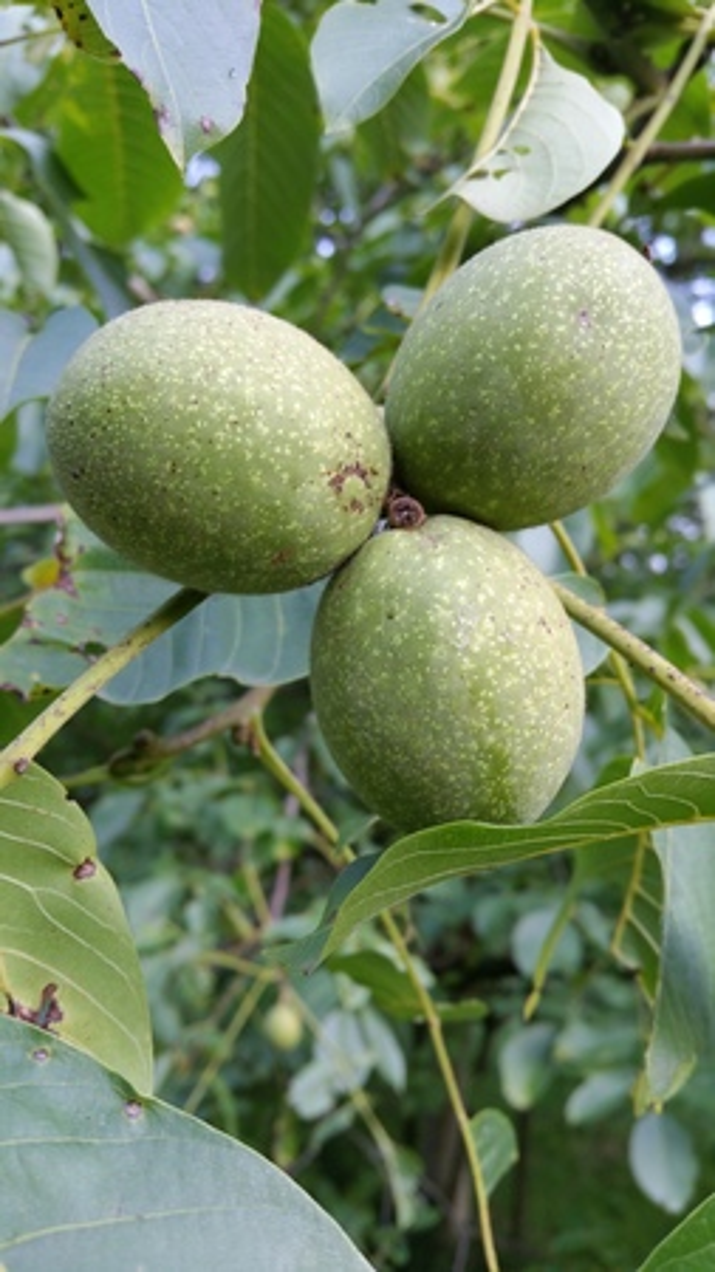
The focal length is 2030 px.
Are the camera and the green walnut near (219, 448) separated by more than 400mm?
nope
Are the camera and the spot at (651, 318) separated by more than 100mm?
yep
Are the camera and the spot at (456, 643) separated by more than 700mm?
nope
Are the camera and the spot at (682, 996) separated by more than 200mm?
yep
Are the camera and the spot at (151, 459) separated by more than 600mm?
nope
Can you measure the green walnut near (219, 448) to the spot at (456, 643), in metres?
around 0.044m
